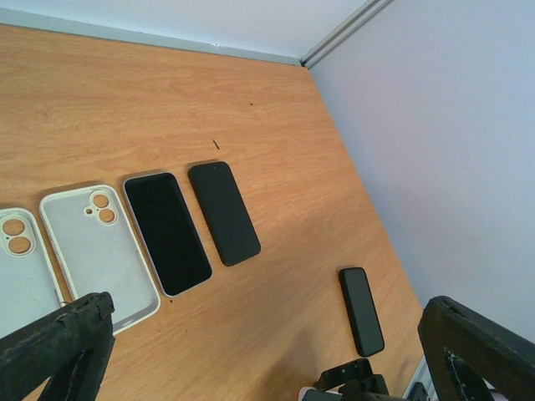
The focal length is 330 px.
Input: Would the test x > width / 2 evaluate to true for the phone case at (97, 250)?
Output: no
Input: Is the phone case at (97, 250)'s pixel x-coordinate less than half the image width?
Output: yes
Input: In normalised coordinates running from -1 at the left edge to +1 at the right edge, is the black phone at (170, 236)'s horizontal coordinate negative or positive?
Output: negative
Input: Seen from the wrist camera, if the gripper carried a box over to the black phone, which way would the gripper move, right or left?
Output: left
